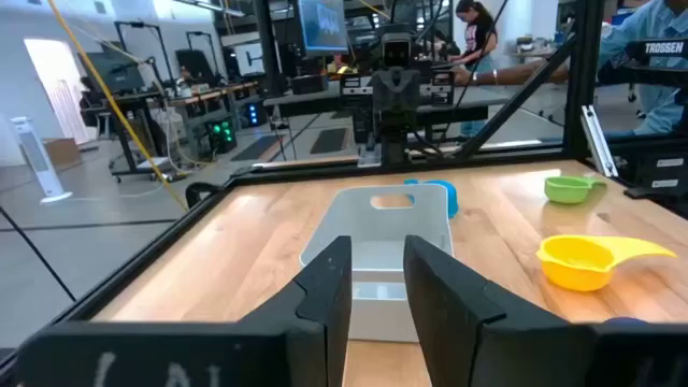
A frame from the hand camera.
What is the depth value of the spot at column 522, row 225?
18.7 inches
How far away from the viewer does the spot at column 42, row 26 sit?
175.7 inches
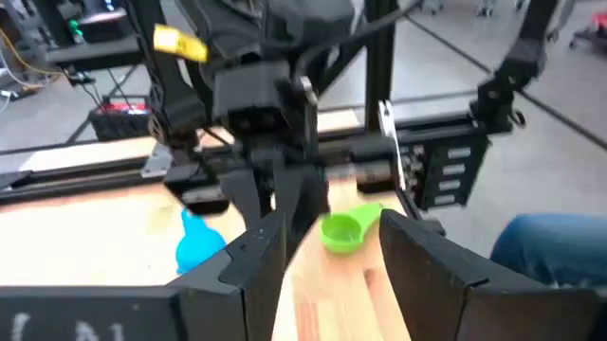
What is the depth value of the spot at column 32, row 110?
119.1 inches
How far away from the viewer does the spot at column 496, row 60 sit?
109.8 inches
